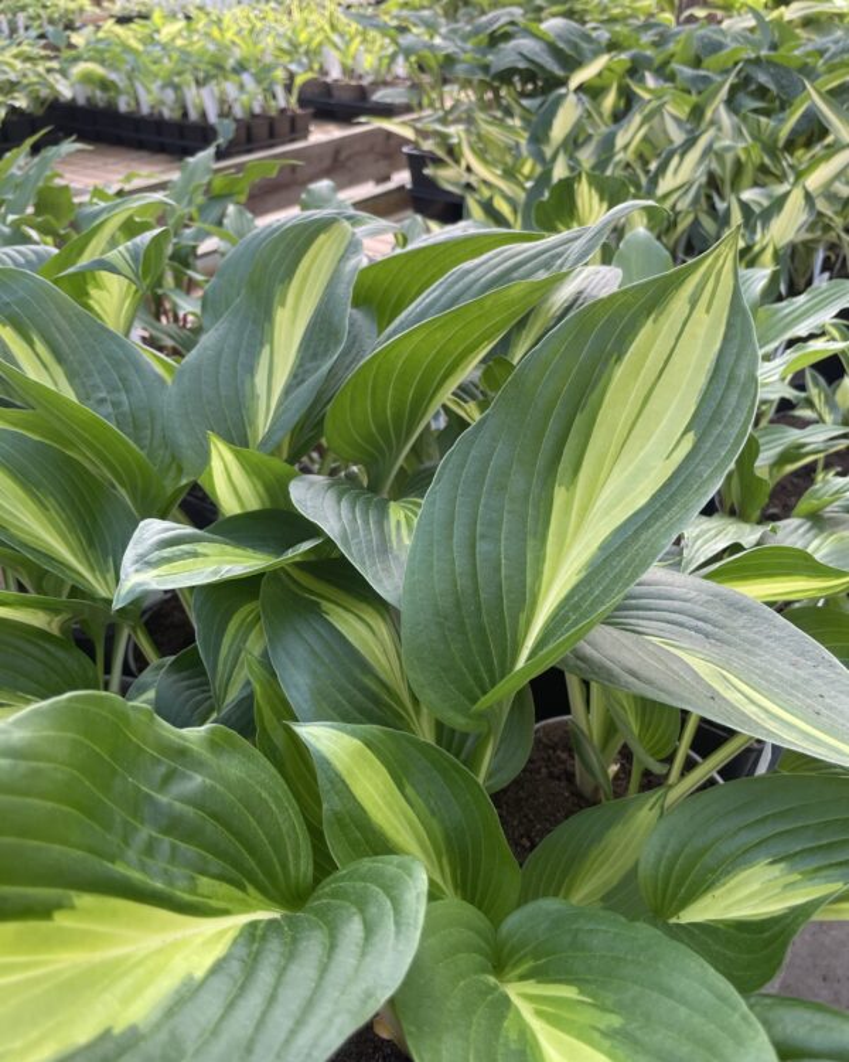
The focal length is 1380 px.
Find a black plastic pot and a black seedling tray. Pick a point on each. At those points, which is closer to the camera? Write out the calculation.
Black plastic pot: pixel (701, 744), depth ≈ 80.5 cm
Black seedling tray: pixel (174, 129), depth ≈ 221.6 cm
Comparison: 80.5 < 221.6
Closer: black plastic pot
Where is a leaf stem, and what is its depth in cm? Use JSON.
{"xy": [708, 768], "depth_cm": 68.4}
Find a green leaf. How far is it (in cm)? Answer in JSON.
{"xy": [576, 480], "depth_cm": 56.6}
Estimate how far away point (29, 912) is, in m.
0.460
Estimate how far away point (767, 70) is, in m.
1.453
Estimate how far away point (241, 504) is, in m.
0.658
